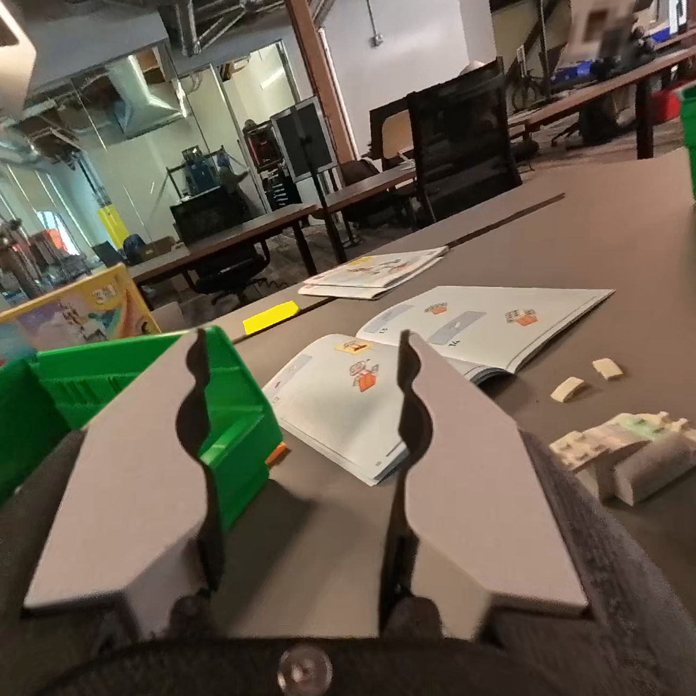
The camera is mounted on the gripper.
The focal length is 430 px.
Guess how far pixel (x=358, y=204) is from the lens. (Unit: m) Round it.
2.61 metres.
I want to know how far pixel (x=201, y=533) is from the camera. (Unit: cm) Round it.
7 centimetres.
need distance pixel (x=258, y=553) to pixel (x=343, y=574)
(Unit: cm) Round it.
5 centimetres.
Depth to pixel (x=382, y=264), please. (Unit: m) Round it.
0.63 metres.
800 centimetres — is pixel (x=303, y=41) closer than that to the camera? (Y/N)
Y.
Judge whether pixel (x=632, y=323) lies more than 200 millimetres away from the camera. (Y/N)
Y.
